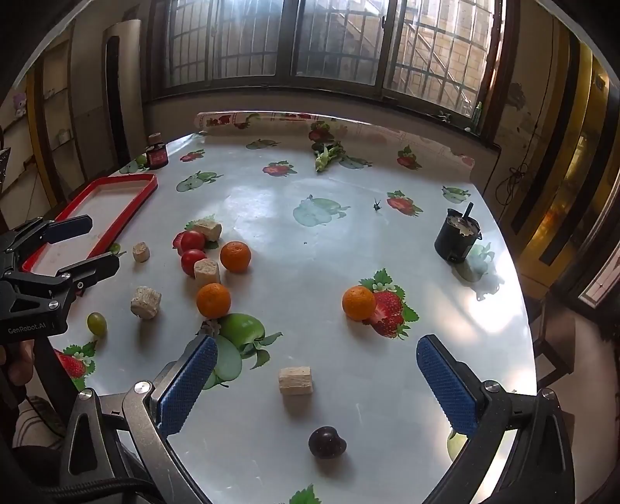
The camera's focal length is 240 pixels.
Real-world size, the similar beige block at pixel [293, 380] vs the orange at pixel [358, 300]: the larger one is the orange.
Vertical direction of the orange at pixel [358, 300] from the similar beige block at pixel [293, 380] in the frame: up
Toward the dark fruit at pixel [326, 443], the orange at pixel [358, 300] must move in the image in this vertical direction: down.
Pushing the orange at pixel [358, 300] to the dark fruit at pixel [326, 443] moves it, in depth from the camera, closer
